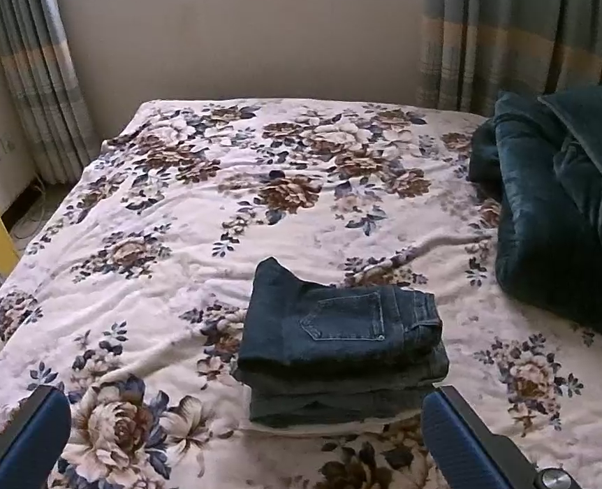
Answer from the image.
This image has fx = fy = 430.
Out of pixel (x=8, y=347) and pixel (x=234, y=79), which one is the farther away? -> Pixel (x=234, y=79).
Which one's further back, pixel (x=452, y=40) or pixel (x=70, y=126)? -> Pixel (x=70, y=126).
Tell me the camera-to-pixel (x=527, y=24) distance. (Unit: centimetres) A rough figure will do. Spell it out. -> One hundred forty centimetres.
